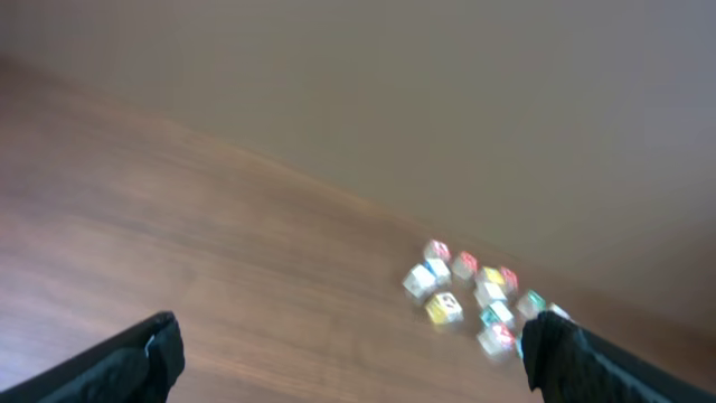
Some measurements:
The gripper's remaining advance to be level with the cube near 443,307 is 30.3 cm.
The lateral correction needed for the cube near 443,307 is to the right.
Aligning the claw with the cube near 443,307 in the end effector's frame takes 11.3 cm right and 26.7 cm down.
